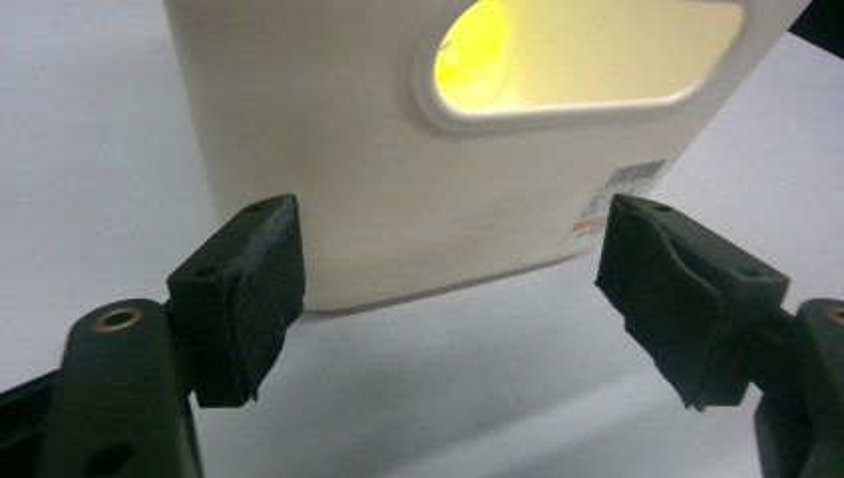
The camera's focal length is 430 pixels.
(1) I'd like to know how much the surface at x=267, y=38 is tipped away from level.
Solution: Around 88 degrees.
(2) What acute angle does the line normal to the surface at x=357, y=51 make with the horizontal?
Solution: Around 6 degrees.
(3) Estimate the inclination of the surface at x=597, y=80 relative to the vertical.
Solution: Around 11 degrees.
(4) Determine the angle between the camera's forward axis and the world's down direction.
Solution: Around 43 degrees.
